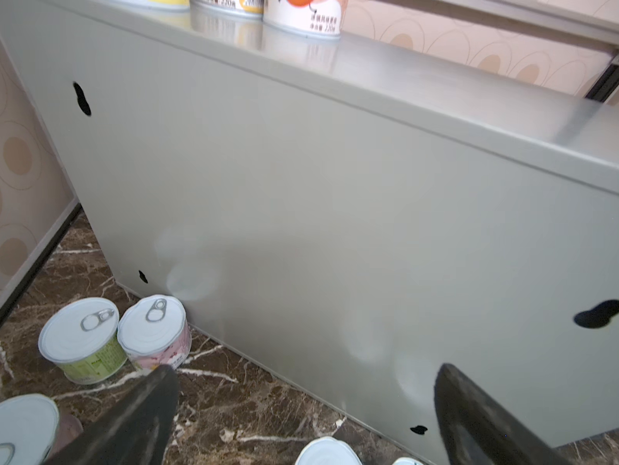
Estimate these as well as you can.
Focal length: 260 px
What's the range from the camera to the spot at <183, 183>? I need it in centimeters. Round it. Leave out the unit. -> 22
Could you estimate how far the spot at <150, 145> is from the camera? I need it in centimeters. Round it. Leave out the unit. -> 21
If you stretched a string from the spot at <76, 322> straight to the spot at <183, 183>, how long would it be? I need it in centimeters. Round it. Leave out the unit. -> 24
Looking at this photo, what's the depth of the spot at <602, 224>? I need it in centimeters. Round it. Leave out the unit. -> 12
